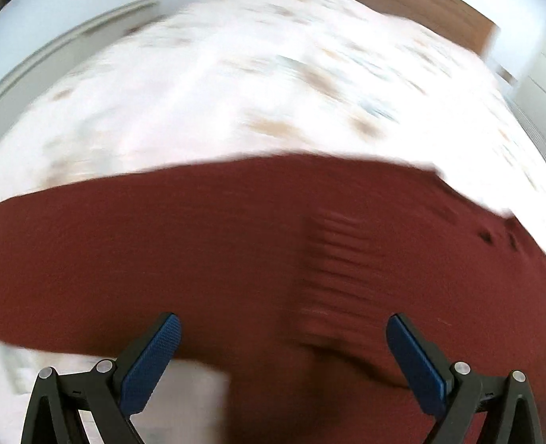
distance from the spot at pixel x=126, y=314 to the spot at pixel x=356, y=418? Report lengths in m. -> 0.182
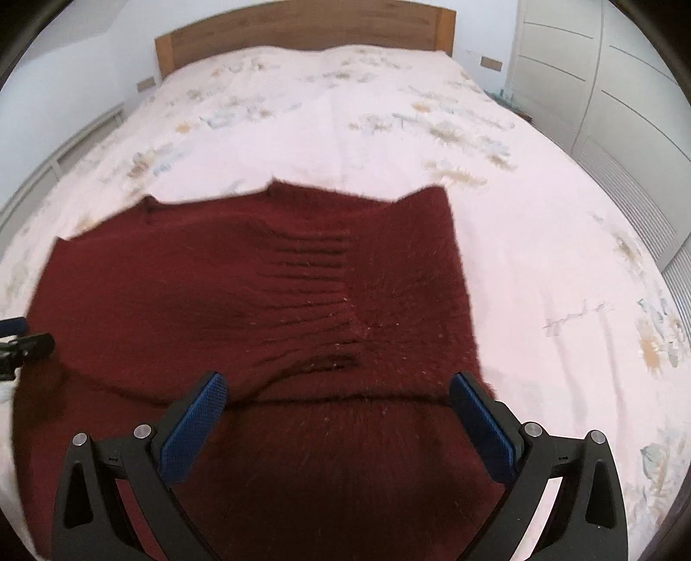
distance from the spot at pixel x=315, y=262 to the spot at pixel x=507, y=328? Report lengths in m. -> 0.154
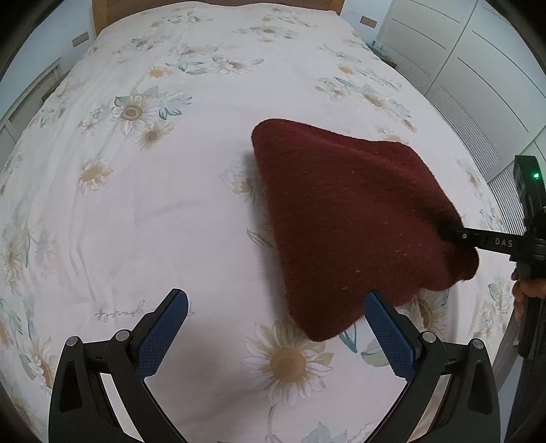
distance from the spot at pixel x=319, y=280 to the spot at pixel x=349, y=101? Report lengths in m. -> 0.424
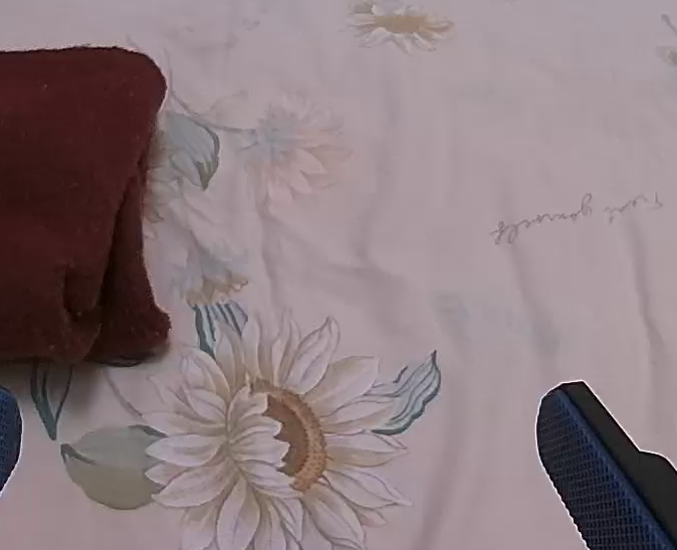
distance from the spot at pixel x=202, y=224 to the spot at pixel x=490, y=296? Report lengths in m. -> 0.178
